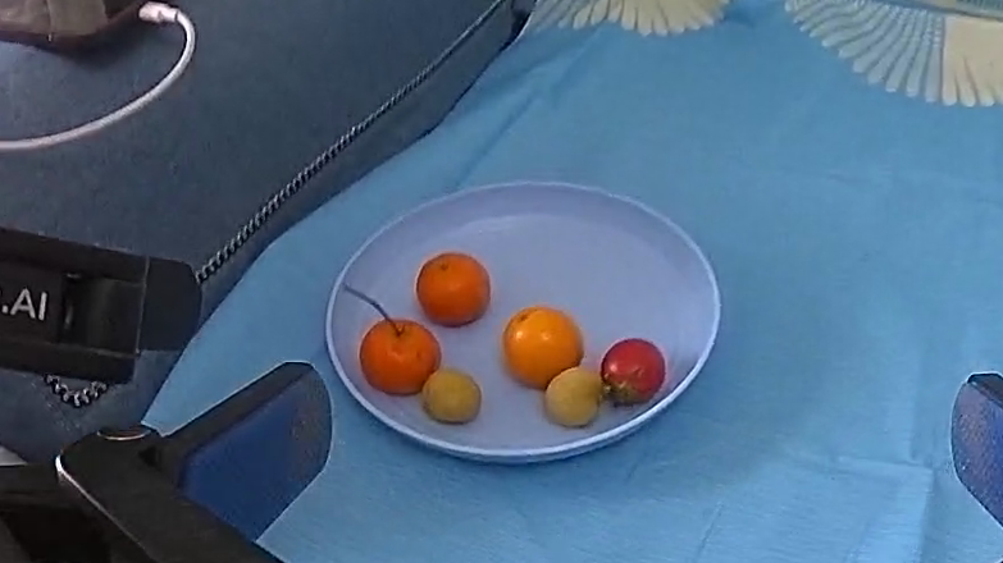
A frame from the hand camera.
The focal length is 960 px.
Prompt: Which side edge, left or right, would the phone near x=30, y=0 leave the frame through if it took the longest horizontal path out?
(1) left (2) right
Response: 2

Prompt: If the two vertical halves of the frame changed places, would the phone be found to the right of the centre line?
(1) no (2) yes
Response: 2

